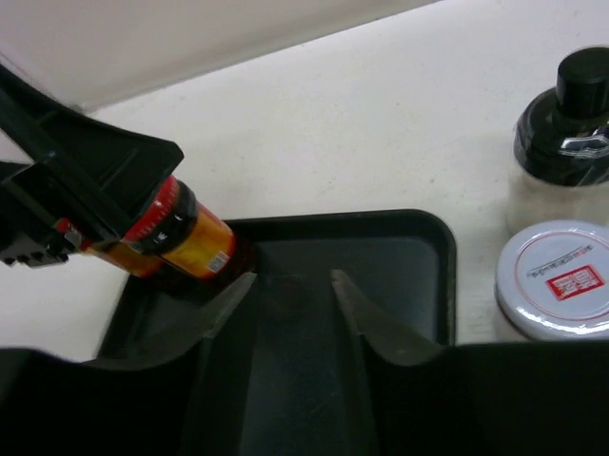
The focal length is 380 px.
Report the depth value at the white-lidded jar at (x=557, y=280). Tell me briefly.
I'd say 7 inches.
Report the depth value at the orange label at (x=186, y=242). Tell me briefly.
I'd say 12 inches.
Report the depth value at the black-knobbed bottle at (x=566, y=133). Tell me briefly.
I'd say 7 inches.
